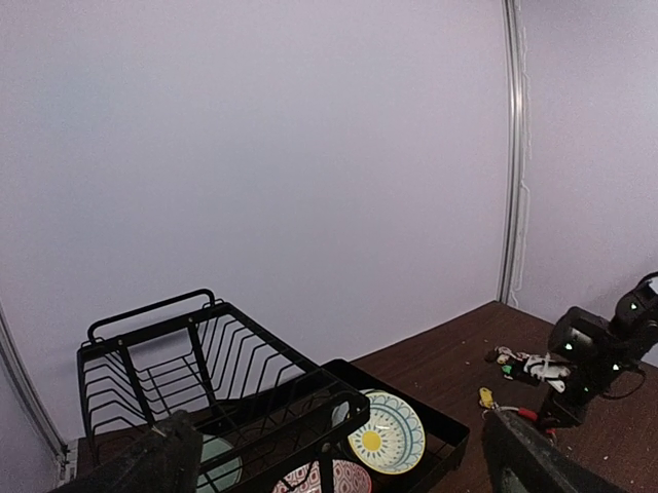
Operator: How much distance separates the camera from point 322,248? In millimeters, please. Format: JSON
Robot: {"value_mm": 632}
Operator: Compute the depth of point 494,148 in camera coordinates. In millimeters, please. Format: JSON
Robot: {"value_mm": 831}
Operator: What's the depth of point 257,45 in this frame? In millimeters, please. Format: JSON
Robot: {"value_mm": 478}
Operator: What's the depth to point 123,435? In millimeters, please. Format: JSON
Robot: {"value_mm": 469}
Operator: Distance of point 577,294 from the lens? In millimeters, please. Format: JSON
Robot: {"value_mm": 787}
